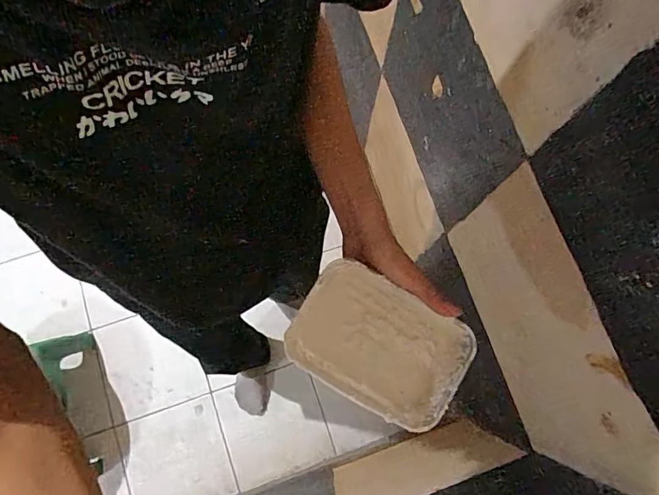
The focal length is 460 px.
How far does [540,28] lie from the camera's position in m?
0.487

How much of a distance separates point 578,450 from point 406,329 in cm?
38.5

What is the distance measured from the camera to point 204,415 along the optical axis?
53.52 inches

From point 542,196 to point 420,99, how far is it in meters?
0.350

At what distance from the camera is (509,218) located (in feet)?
2.225

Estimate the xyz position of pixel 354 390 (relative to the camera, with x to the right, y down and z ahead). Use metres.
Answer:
(0.025, 0.142, 0.461)

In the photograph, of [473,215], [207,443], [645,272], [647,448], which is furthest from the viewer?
[207,443]

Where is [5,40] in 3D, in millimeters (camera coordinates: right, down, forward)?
(-290, -185, 411)

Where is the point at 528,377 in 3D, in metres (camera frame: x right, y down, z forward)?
(0.331, 0.215, 0.765)

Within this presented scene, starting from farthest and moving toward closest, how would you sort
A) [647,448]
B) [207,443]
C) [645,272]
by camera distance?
[207,443] → [647,448] → [645,272]

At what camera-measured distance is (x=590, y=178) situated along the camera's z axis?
47.8 centimetres

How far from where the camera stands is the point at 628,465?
1.885 feet

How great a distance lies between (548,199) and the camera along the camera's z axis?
22.25 inches

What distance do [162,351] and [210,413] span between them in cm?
23.8

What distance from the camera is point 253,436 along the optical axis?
4.386ft

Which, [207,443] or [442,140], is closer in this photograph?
[442,140]

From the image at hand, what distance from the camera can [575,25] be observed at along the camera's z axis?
0.438m

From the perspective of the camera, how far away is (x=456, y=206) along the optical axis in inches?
33.47

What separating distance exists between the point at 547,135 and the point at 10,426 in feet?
1.872

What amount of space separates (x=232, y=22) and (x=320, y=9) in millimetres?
87

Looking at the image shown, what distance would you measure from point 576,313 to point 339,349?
31.5 cm

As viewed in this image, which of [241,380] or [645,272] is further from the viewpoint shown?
[241,380]

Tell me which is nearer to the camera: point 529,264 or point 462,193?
point 529,264
